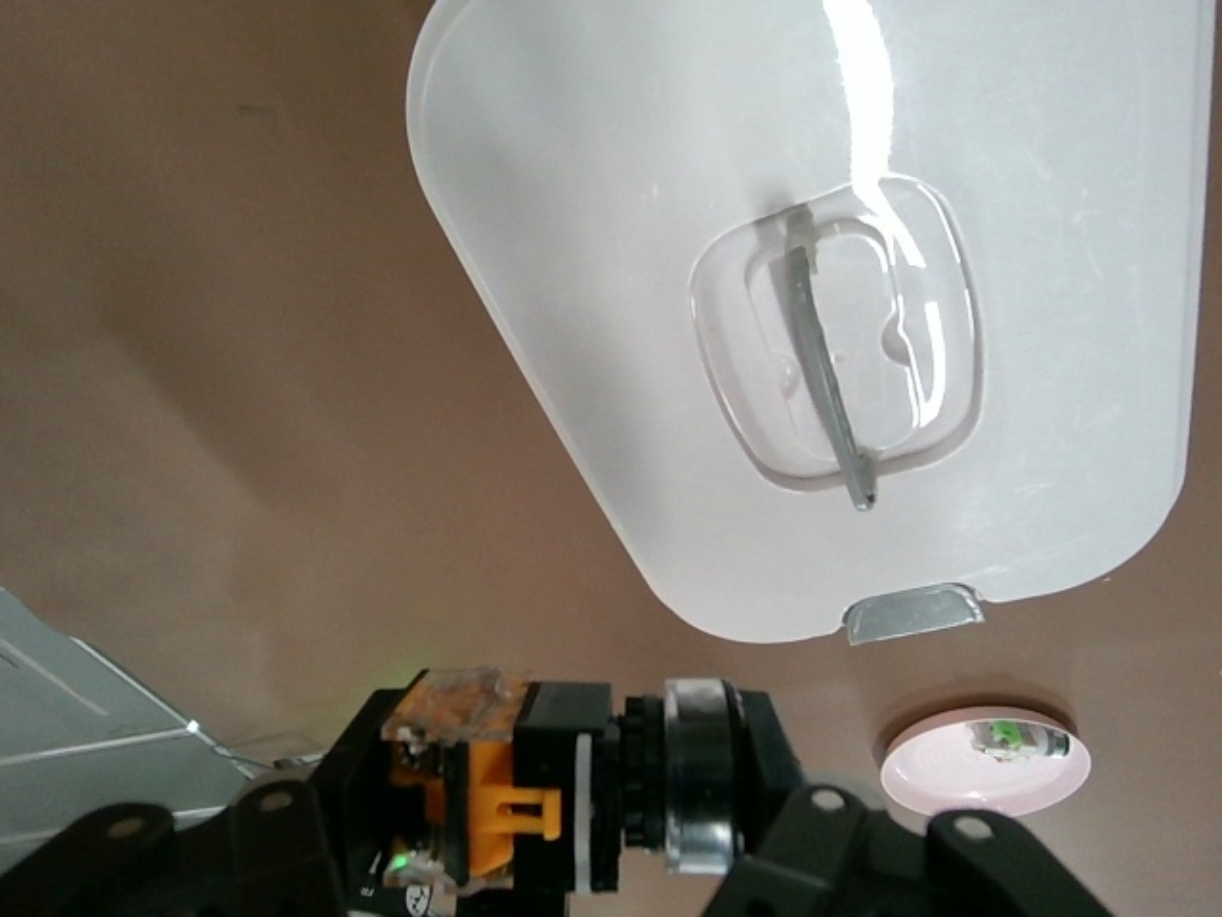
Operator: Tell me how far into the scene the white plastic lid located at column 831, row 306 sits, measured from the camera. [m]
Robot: around 0.264 meters
